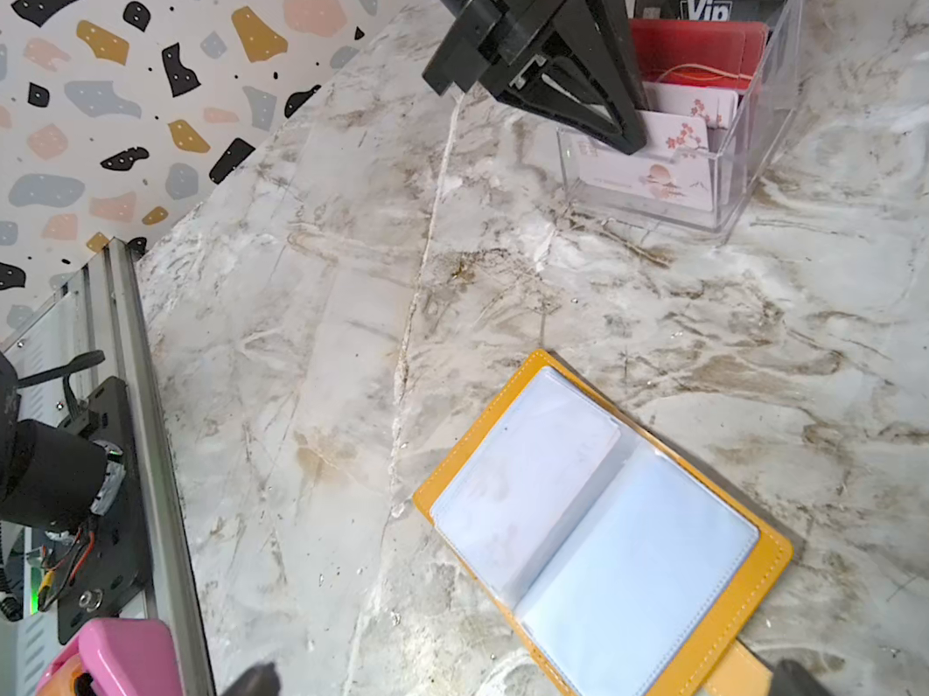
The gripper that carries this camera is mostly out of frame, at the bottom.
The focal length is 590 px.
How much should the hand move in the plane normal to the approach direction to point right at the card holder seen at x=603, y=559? 3.7 centimeters right, then 10.0 centimeters down
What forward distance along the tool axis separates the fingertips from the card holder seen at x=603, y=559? 12.9 centimeters
